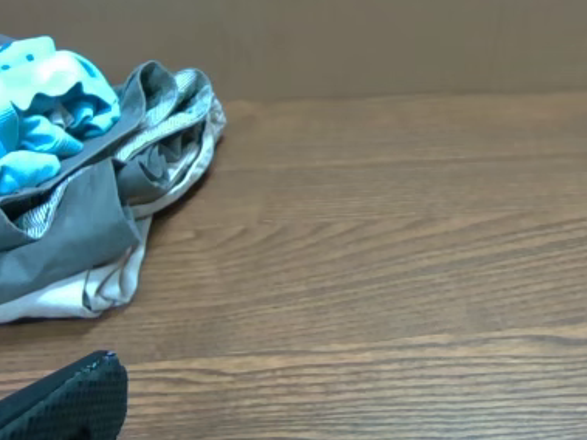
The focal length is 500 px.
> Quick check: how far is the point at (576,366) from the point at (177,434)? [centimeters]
Around 21.6cm, point to point.
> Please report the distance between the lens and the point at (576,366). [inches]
Around 10.4in.
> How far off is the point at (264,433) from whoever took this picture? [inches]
10.1in or so.
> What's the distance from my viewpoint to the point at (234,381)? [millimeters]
Its depth is about 282mm.
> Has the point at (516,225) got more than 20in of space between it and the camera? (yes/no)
no
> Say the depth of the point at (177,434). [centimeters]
Somewhere near 26.2cm.
